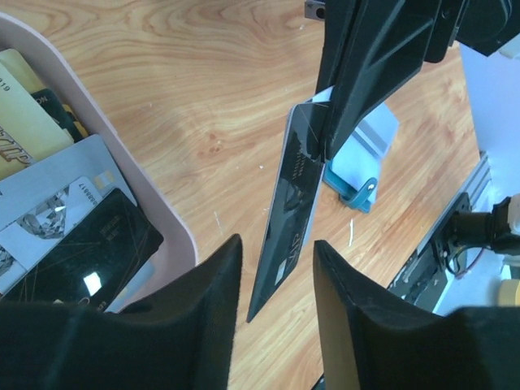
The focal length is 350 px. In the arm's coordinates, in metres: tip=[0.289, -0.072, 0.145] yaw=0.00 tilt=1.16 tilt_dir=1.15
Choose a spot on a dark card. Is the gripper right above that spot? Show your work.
Dark card: pixel (90, 264)
Going straight down, the gripper lands at: (278, 242)
Gap right in the picture ~ -0.038 m
Gap up in the picture ~ -0.016 m
Picture right, in the arm's axes = (cos(yaw), sin(yaw)) = (cos(0.00), sin(0.00)) = (1.000, 0.000)
Picture up, in the arm's axes = (-sin(yaw), cos(yaw)) = (0.000, 1.000)
Move = gap right * picture right + gap up * picture up = -0.038 * (1.000, 0.000) + (-0.016) * (0.000, 1.000) = (-0.038, -0.016) m
New position = tip + move = (0.289, -0.072) + (-0.038, -0.016) = (0.251, -0.088) m
Length of the move = sqrt((-0.038)**2 + (-0.016)**2) = 0.041 m
Lined up (within 0.02 m)? 0.041 >= 0.02, so no
